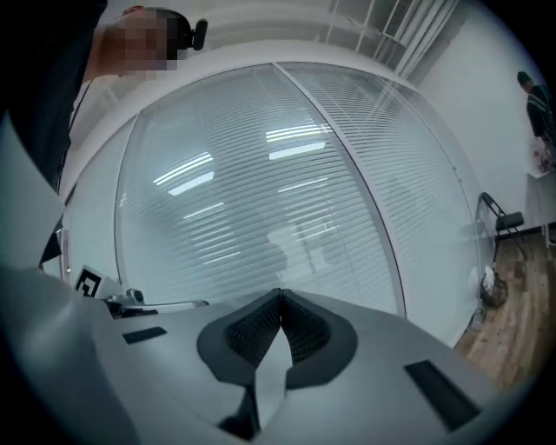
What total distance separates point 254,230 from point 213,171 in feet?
0.84

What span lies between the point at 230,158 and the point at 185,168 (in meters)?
0.18

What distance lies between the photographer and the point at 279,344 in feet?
1.05

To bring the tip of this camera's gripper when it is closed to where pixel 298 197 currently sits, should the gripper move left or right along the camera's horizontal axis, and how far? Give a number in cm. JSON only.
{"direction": "right", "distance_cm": 6.8}

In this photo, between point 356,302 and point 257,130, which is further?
point 257,130

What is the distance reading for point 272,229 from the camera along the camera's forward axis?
0.39 meters

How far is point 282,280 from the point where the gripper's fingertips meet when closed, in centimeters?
27.8

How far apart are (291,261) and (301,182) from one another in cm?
25.3

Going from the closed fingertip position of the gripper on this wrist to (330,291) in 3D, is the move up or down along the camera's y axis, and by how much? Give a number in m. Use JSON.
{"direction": "down", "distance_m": 0.155}

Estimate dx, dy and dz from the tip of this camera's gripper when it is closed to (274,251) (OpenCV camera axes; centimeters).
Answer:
(-0.5, 2.9, 26.8)

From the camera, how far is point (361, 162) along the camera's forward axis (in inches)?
17.35

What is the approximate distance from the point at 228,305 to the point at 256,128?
0.64 metres

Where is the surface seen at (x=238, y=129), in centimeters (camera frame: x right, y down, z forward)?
(-16.4, -38.0, 45.2)

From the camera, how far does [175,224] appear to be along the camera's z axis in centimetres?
37.3

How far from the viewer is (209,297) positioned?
33.9 cm

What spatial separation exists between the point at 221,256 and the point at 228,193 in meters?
0.20

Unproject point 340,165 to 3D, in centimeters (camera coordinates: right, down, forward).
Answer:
(22.5, -21.3, 43.8)

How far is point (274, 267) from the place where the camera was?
36.6 cm

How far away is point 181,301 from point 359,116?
3.627 ft

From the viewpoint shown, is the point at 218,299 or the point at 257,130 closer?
the point at 218,299

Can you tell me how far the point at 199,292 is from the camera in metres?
0.34

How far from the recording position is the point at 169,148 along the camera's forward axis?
0.43 m

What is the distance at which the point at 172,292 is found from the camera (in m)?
0.33

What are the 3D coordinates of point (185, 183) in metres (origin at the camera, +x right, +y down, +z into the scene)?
(-0.334, -0.140, 0.400)
